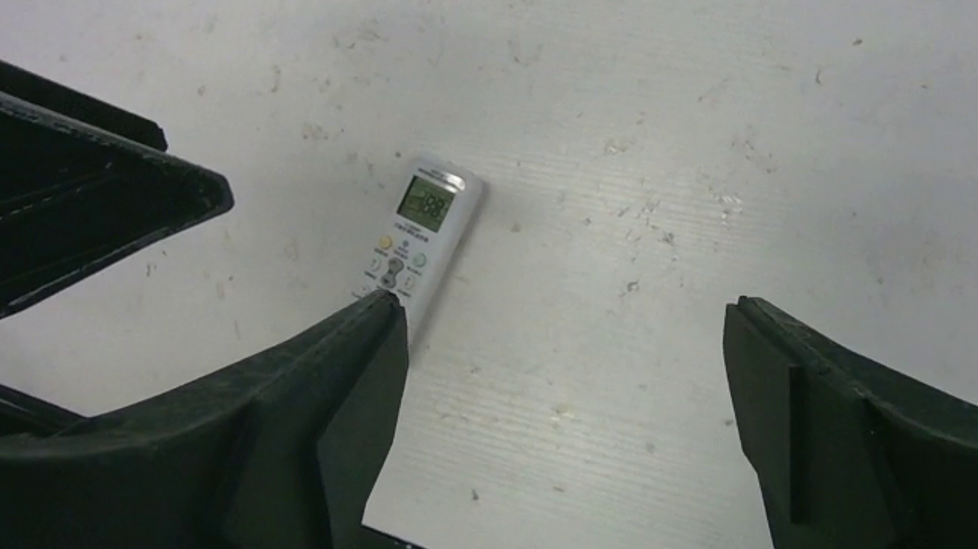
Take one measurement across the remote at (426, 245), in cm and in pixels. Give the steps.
True size ≈ 4.3 cm
Opposite edges: (387, 228), (452, 257)
Size in the image = √((452 - 387)² + (257 - 228)²) = 71 px
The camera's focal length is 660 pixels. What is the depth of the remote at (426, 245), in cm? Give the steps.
Depth = focal length × true size / size in the image = 660 × 4.3 / 71 = 40.0 cm
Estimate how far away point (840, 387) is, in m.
0.088
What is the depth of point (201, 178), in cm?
21.1
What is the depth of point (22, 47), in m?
0.514
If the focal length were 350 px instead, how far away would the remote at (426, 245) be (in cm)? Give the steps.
Depth = focal length × true size / size in the image = 350 × 4.3 / 71 = 21.2 cm
